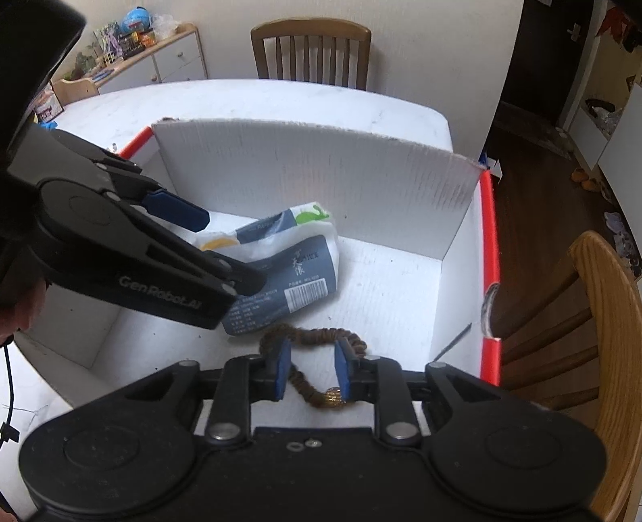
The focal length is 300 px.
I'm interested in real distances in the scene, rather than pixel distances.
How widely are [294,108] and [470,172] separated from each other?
0.309m

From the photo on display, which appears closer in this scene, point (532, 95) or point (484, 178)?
point (484, 178)

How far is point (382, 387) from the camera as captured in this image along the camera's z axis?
75 mm

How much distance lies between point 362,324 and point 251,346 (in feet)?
0.266

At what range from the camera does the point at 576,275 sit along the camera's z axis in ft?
0.938

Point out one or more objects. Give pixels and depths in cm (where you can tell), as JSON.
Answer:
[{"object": "scrunchie", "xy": [313, 354], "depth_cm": 19.5}, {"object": "box", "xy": [321, 169], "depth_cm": 20.9}, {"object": "chair", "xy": [611, 322]}]

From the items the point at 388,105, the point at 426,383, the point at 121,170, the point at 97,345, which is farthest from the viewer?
the point at 388,105

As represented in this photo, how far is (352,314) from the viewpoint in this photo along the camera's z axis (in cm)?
21.3

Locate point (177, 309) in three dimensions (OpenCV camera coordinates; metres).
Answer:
(-0.058, 0.019, 0.109)

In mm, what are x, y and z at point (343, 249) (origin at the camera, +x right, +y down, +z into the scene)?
(19, -9, 249)

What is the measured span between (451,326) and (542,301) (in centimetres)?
33.7

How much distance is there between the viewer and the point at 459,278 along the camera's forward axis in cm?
16.3

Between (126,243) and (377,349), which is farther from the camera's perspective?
(377,349)

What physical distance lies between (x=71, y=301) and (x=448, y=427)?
24.3 centimetres

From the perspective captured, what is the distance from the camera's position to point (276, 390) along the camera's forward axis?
0.087 m

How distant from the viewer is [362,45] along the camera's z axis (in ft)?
2.626

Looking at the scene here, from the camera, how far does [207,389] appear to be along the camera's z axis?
0.272ft

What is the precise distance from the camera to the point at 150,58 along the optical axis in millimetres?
760
